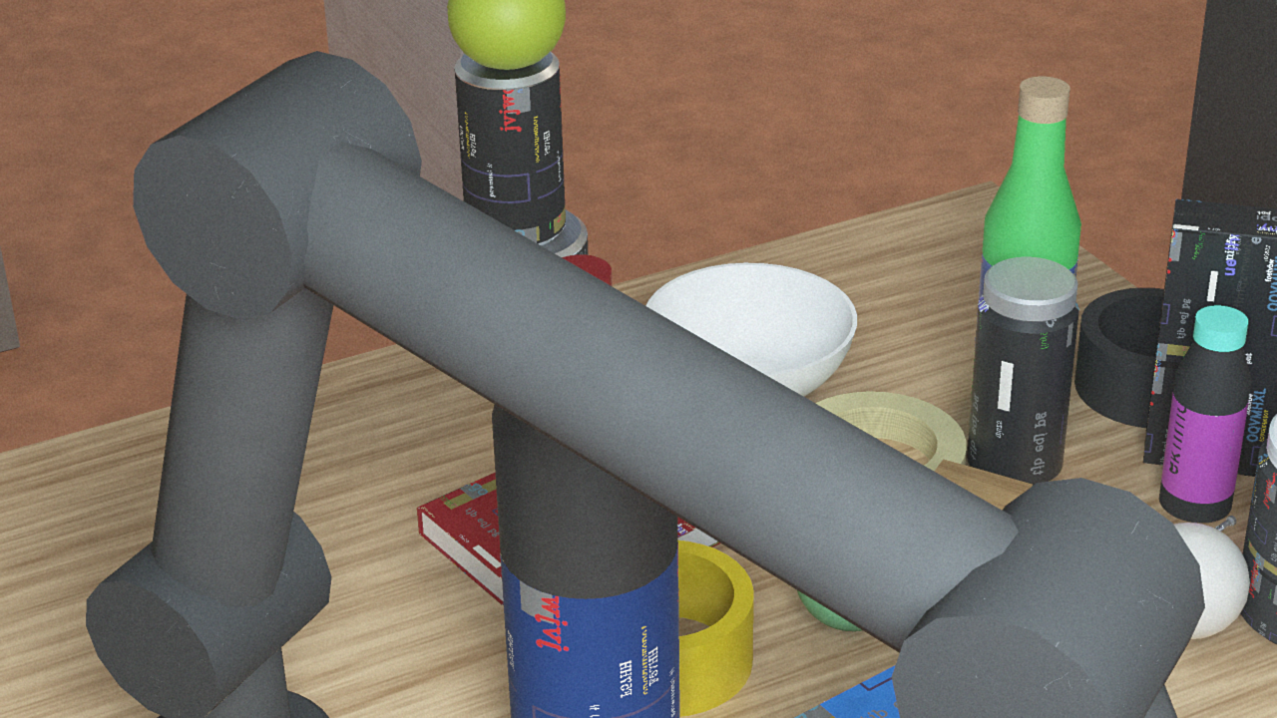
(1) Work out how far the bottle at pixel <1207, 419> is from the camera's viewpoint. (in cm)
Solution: 133
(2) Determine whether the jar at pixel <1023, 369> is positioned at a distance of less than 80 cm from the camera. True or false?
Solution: False.
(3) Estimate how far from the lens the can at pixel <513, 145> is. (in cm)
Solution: 141
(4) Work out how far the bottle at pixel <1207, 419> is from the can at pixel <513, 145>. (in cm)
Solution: 46
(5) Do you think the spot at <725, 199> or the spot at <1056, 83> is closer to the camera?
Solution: spot at <1056, 83>
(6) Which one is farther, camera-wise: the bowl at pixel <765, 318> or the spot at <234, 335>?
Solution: bowl at pixel <765, 318>
